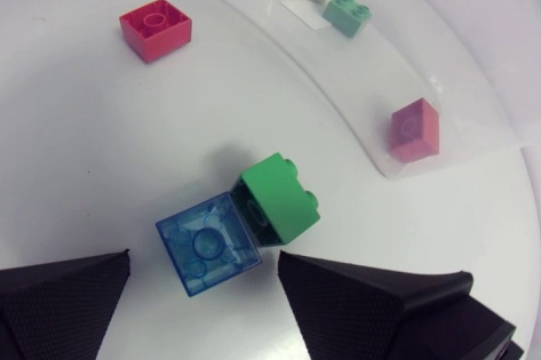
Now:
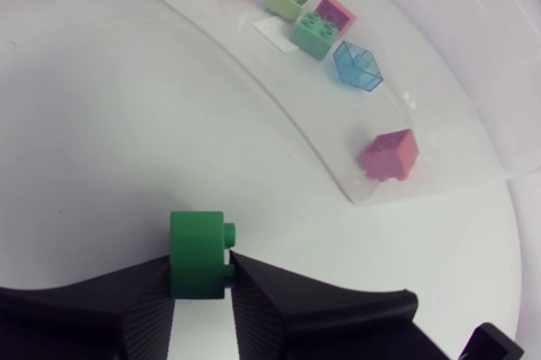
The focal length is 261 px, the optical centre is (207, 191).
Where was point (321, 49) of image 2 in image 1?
[352, 27]
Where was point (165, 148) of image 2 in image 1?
[200, 109]
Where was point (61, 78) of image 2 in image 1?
[95, 46]
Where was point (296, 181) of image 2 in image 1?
[329, 148]
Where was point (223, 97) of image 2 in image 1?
[256, 66]
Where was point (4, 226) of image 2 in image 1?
[31, 185]
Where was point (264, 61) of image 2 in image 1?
[295, 35]
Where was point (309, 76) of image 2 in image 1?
[338, 52]
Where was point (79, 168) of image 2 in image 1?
[113, 127]
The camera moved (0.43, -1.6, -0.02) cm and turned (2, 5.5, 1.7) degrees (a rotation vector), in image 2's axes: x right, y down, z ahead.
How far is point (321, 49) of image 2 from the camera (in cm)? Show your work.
In image 1: (352, 27)
Lens distortion: too large to triangulate
Depth ≈ 16.8 cm
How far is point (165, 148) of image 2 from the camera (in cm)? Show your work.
In image 1: (200, 109)
Lens distortion: small
Without the rotation = (200, 109) rotated by (-2, -5.5, -1.7) degrees = (173, 119)
Shift in y = 119 - 148 = -29 px
Pixels from centre = 119 - 191 = -72 px
Depth = (focal length * move down - pixels from centre * move ahead) / shift = (261 * (-1.6) - (-72) * (-0.02)) / (-29) = (-417.6 - 1.44) / (-29) = -419.04 / (-29) = 14.4 cm
